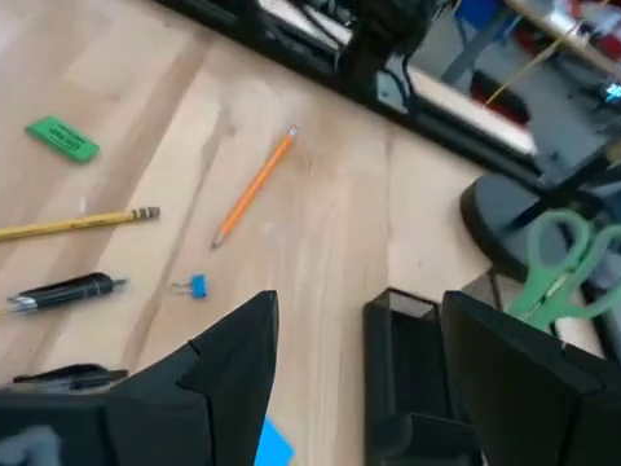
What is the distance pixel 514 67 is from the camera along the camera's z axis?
329.4 cm

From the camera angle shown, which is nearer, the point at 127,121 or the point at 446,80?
the point at 127,121

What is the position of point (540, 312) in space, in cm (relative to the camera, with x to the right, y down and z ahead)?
(16.9, 5.9, 30.3)

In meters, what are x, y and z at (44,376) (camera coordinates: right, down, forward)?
(-0.145, 0.078, 0.228)

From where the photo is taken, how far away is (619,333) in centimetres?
49.3

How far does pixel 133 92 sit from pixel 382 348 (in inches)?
12.25

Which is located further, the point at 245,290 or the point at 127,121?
the point at 127,121

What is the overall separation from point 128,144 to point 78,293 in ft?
0.46

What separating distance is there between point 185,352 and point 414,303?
30.6cm

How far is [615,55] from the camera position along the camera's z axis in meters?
2.05

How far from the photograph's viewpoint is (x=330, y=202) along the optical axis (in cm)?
41.8

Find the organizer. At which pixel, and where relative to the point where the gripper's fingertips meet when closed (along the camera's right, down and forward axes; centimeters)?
(408, 350), offset (7.1, 8.1, 24.6)

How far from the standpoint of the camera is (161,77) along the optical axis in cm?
40.6

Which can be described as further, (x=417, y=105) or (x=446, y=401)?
(x=417, y=105)

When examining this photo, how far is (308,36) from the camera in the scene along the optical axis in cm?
53.7

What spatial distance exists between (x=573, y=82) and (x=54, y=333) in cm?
532.1

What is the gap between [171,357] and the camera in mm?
69

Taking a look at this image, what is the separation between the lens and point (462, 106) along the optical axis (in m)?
0.68
